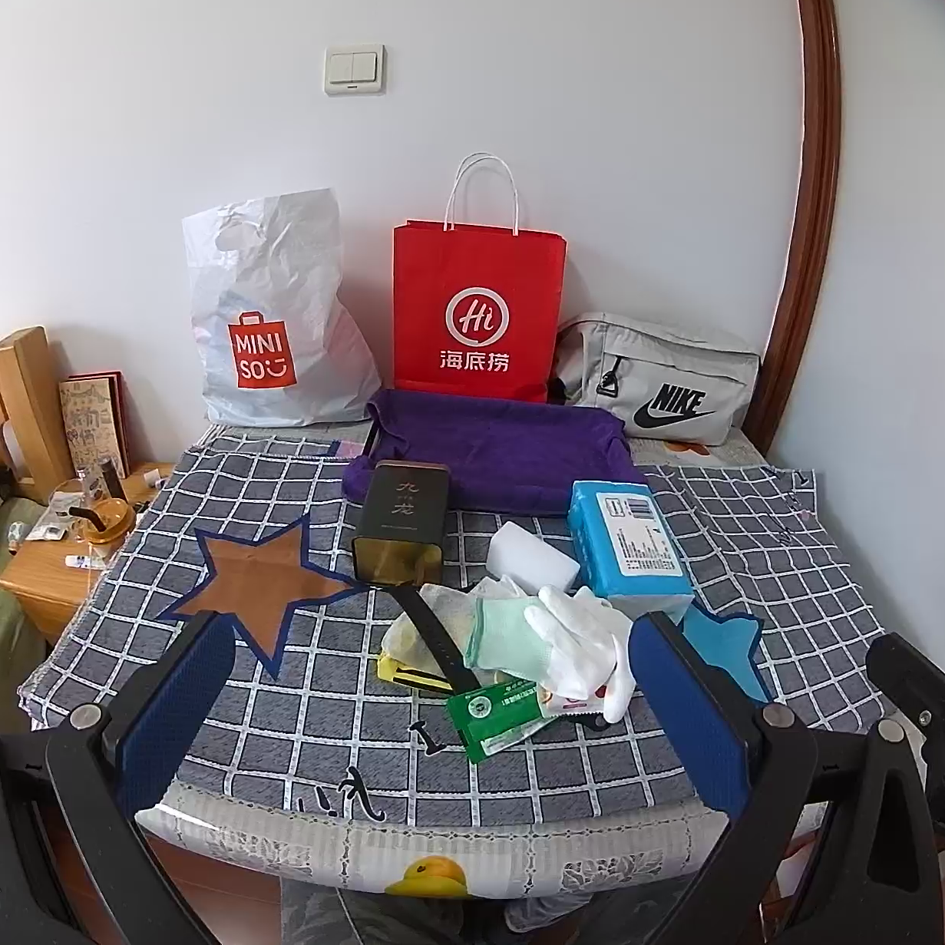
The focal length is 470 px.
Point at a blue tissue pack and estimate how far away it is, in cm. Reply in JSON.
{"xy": [630, 562], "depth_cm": 39.1}
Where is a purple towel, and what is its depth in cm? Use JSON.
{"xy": [515, 457], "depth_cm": 61.2}
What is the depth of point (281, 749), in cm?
29.4
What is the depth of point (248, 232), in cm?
45.8
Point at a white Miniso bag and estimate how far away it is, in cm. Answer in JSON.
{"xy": [285, 354], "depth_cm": 55.1}
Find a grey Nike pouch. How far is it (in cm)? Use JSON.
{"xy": [681, 385], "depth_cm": 63.4}
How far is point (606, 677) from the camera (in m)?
0.298
